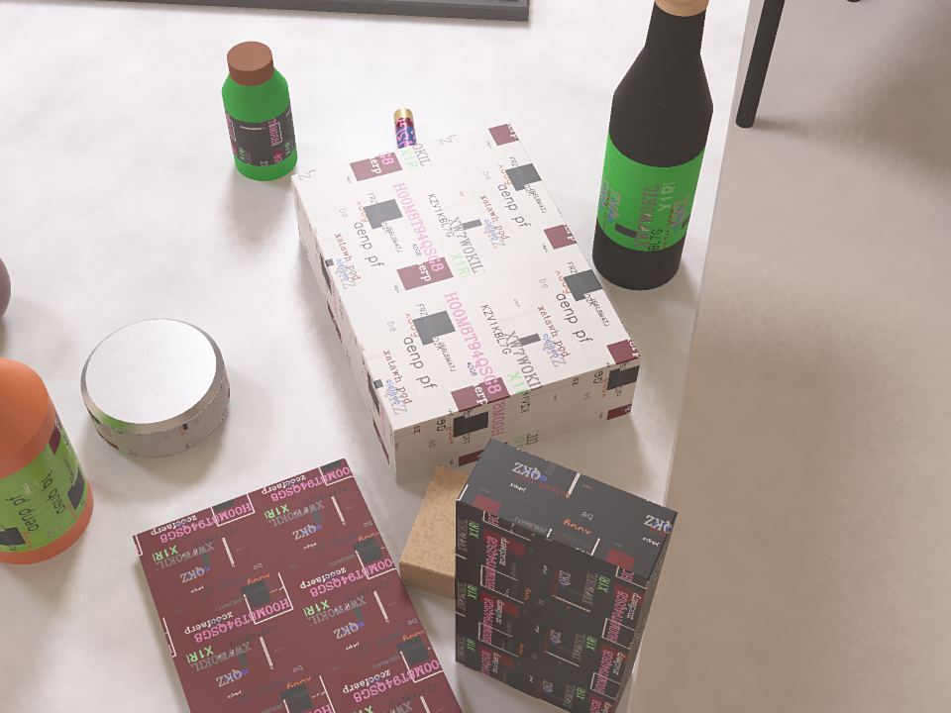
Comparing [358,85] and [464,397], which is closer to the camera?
[464,397]

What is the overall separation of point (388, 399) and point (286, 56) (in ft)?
1.25

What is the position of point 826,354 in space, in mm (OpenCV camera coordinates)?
(469, -3, 1693)

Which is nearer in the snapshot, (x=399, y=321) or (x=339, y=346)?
(x=399, y=321)

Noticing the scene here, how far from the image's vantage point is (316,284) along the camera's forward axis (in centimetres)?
84.6

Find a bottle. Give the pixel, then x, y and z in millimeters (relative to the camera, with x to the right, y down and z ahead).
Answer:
[259,114], at (-145, -163, 852)

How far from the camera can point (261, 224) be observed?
0.88 metres

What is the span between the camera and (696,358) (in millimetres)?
1685

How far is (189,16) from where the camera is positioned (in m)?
1.01

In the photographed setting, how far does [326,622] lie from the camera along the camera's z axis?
68.8cm

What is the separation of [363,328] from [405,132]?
220mm

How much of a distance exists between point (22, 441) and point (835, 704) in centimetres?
104.4

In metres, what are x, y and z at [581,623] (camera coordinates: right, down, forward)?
(0.049, 0.123, 0.584)

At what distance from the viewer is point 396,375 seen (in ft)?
2.39

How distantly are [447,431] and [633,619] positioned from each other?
0.661 feet

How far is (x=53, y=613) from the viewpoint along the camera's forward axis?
70.2 cm

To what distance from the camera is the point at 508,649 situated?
643 millimetres

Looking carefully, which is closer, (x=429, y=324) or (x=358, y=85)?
(x=429, y=324)
